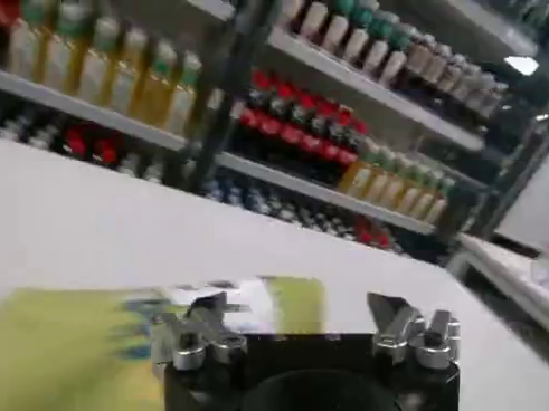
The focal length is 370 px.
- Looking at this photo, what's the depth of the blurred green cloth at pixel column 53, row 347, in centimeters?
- roughly 24.6 cm
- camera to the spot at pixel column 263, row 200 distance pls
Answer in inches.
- roughly 50.1 in
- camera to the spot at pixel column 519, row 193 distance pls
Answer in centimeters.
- roughly 258.1 cm
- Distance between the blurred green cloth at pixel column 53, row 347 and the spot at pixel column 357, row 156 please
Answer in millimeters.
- roughly 1103 mm
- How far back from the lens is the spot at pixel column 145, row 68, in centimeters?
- roughly 96.9 cm
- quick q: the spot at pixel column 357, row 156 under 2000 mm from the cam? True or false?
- true
